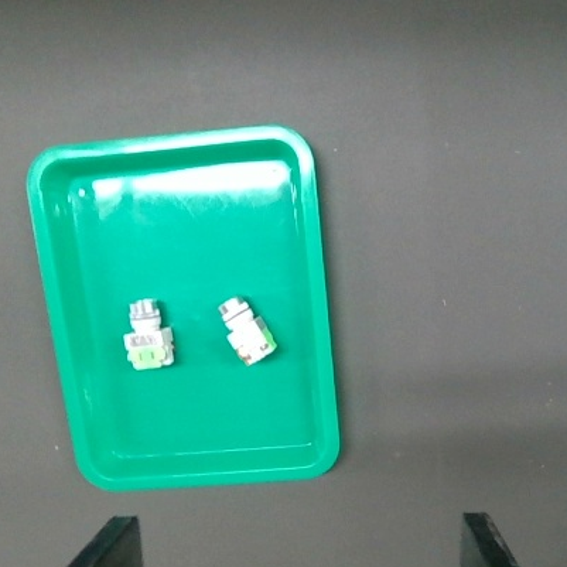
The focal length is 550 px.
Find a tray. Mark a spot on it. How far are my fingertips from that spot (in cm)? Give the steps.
Where the fingertips would meet: pixel (303, 551), depth: about 16.4 cm
Tray: pixel (190, 221), depth: about 52.3 cm
Ahead = object depth - fingertip depth = 52.3 - 16.4 = 35.9 cm
Right of the fingertips: about -13.1 cm
Down from the fingertips: about -18.0 cm
Straight-line distance = sqrt(ahead^2 + right^2 + down^2) = sqrt(35.9^2 + (-13.1)^2 + (-18.0)^2) = 42.2 cm
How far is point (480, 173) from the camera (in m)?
0.506
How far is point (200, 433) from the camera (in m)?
0.561
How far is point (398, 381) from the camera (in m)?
0.545
